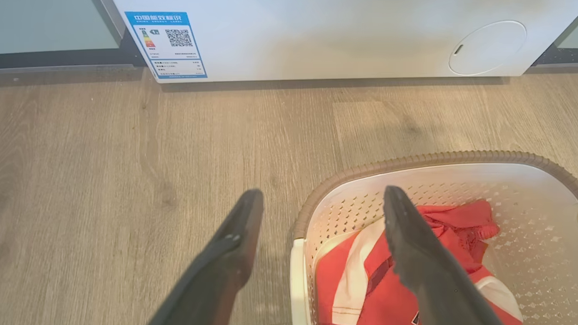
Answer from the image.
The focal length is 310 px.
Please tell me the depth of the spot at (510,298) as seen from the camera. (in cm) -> Around 25.6 centimeters.
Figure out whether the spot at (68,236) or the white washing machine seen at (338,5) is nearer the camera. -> That would be the white washing machine seen at (338,5).
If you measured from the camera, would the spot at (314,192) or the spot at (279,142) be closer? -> That would be the spot at (314,192).
